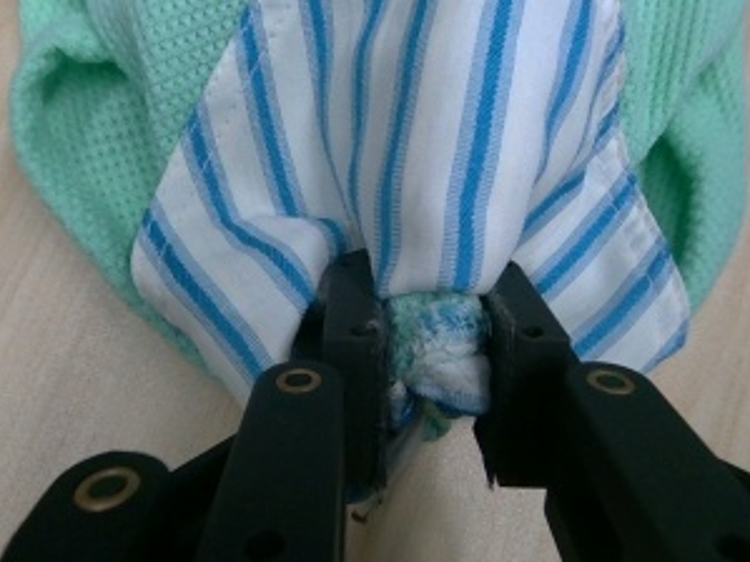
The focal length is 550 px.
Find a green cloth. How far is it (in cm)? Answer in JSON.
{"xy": [91, 114], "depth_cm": 9.7}
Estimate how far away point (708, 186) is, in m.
0.100
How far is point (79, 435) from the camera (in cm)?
10.6
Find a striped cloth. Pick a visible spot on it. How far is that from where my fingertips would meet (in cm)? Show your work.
Where the fingertips would meet: at (420, 297), depth ≈ 11.4 cm
Striped cloth: at (405, 129), depth ≈ 7.8 cm
Forward = object depth − fingertip depth = 7.8 − 11.4 = -3.6 cm
Right of the fingertips ≈ -0.5 cm
Down from the fingertips ≈ -2.6 cm
Straight-line distance = √(forward² + right² + down²) = √((-3.6)² + (-0.5)² + (-2.6)²) = 4.5 cm
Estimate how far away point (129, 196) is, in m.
0.096
